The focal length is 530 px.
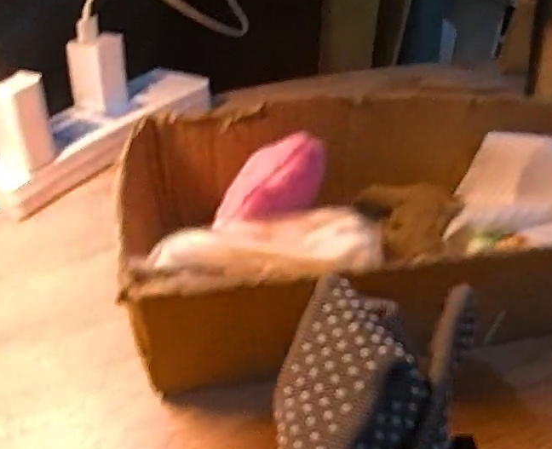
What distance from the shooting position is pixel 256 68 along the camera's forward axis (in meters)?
0.931

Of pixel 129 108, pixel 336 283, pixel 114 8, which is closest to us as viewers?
pixel 336 283

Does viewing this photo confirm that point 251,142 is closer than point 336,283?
No

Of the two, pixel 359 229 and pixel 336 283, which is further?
pixel 359 229

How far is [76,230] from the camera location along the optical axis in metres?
0.305

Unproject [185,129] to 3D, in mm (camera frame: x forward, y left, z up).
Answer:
(262, 47, 49)

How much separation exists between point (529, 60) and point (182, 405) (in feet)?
1.201

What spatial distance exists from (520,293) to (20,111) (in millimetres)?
291

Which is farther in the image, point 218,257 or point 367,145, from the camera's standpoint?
point 367,145

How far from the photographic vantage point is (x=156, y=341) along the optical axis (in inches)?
6.94

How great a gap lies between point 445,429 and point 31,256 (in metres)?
0.264

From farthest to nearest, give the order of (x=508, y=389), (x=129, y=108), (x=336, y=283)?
(x=129, y=108) → (x=508, y=389) → (x=336, y=283)

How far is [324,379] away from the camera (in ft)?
0.310

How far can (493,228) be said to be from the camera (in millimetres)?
230

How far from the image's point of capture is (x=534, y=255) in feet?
0.559

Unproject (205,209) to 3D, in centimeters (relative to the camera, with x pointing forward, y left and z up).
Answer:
(28.5, 3.8, 0.9)

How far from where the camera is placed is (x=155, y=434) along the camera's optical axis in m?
0.191

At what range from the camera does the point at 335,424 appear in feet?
0.285

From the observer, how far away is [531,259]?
172mm

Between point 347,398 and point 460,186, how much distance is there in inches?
9.40

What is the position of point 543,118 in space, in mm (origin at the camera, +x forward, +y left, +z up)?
(283, -157, 70)

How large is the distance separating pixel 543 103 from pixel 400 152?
0.095 metres

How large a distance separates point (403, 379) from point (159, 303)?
9.1cm
